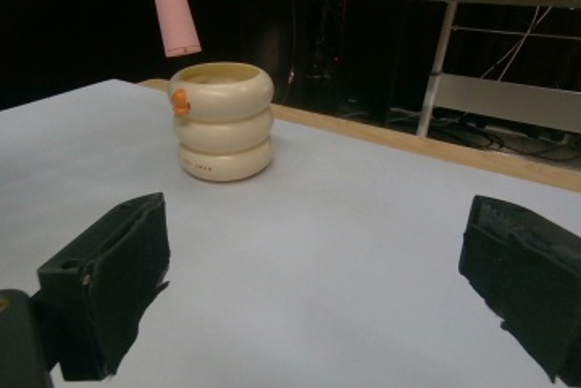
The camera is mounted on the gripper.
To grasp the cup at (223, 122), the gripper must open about 9.3 cm.
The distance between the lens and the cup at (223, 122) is 32.1 cm.
